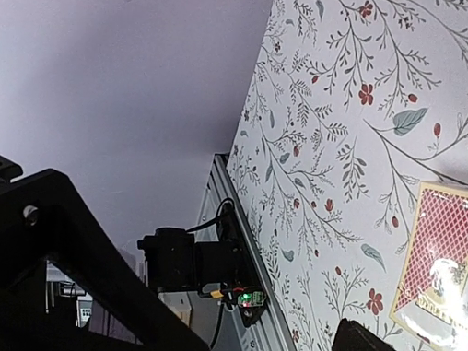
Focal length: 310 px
[INFO] lateral correction for the deck located at (449, 269): Right.
[INFO] axial distance tip to the deck located at (449, 269): 0.034 meters.
